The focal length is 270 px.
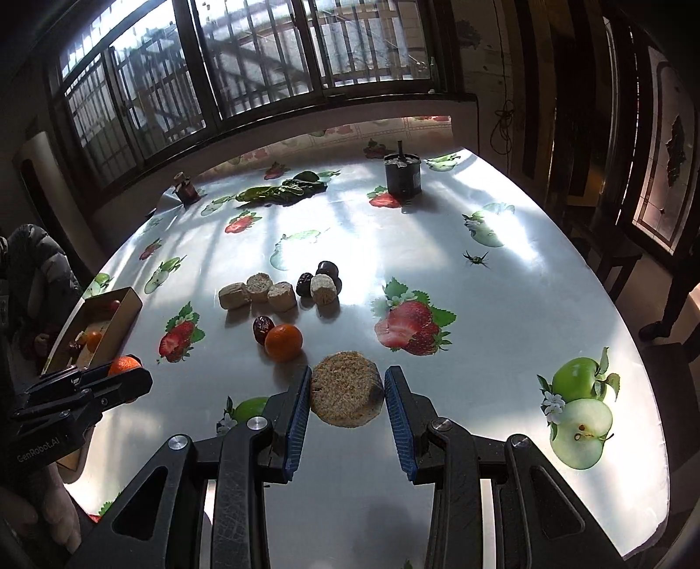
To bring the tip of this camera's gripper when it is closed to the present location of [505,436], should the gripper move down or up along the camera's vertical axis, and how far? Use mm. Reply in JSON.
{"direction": "down", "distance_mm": 58}

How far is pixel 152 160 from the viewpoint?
123.5 cm

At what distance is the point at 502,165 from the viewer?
44.49 inches

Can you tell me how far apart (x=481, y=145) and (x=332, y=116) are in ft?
2.537

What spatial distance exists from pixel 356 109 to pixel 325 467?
1.327m

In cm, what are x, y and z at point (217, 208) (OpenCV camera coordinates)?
(-29.8, -22.0, 54.8)

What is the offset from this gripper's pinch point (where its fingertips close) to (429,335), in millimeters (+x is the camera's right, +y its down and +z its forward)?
(71, -8, 93)

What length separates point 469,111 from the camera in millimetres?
971

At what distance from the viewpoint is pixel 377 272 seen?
0.289 meters

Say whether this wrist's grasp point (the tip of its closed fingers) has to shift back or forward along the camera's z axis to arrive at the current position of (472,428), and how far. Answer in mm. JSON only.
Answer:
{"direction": "forward", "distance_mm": 31}

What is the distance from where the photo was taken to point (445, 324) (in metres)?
0.226

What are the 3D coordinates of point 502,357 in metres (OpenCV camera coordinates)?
(0.128, 0.045, 0.191)

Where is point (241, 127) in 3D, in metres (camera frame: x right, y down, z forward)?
(-0.528, -0.885, 1.074)

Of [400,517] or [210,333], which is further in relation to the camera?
[210,333]

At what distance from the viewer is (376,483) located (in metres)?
0.149

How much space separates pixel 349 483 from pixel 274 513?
5.9 cm

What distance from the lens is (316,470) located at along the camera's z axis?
0.162 m

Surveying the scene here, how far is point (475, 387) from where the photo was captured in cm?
18.1

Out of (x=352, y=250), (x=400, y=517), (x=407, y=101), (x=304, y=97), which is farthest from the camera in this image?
(x=304, y=97)

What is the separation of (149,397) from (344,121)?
129.1 cm

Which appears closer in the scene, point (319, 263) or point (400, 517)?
point (400, 517)

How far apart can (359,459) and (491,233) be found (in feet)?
0.958

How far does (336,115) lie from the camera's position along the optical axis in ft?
3.410

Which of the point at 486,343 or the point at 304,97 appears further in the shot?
the point at 304,97

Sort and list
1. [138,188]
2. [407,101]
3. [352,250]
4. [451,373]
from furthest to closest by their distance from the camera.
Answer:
[138,188] → [407,101] → [352,250] → [451,373]

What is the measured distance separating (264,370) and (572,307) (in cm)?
29.2

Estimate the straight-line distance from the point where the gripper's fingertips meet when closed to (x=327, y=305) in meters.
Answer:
0.145
